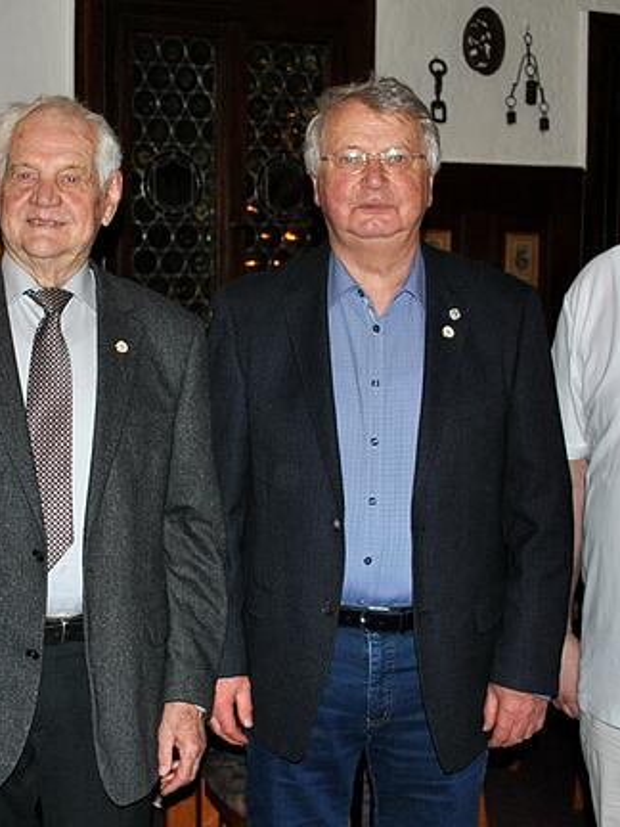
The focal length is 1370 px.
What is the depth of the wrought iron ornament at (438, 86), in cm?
686.5
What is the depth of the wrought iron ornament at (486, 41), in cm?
694.5
